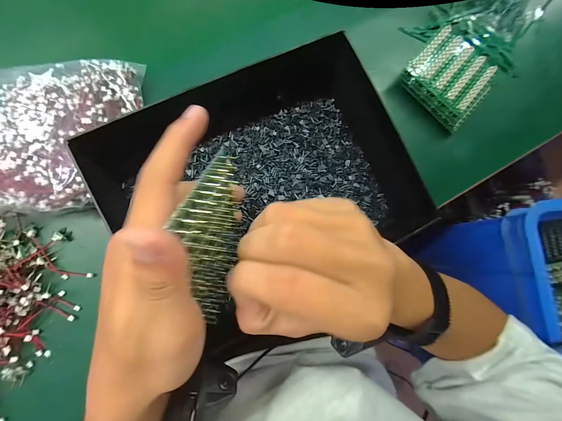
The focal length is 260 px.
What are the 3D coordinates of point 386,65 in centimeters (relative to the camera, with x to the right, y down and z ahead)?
(13.2, -18.1, 33.0)

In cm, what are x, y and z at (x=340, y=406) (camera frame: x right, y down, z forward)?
(6.7, 22.2, 29.9)

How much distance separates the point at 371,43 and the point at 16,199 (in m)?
0.41

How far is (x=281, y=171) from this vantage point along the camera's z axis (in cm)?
25.0

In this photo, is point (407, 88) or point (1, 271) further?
point (407, 88)

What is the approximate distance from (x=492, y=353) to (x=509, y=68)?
35.9cm

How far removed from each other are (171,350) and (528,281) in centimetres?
47.7

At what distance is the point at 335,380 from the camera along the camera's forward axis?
31.8cm

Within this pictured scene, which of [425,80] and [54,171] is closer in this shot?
[54,171]

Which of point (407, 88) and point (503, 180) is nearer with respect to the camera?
point (407, 88)

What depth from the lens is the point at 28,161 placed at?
223mm

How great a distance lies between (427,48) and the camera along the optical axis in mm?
312

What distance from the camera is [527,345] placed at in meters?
0.24

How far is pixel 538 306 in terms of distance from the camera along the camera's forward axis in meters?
0.37

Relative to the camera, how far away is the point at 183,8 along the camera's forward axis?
0.56 metres

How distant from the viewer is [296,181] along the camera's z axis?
250 millimetres

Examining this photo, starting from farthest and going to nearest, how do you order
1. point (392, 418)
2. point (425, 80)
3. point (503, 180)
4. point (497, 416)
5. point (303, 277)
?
point (503, 180)
point (425, 80)
point (392, 418)
point (497, 416)
point (303, 277)

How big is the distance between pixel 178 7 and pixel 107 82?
1.412 ft

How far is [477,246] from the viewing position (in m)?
0.47

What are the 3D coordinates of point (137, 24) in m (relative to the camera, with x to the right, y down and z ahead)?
(-0.296, -0.385, 0.548)

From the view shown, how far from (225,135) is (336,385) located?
0.31 metres

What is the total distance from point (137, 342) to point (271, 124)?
21.1cm

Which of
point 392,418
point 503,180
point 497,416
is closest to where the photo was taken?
point 497,416
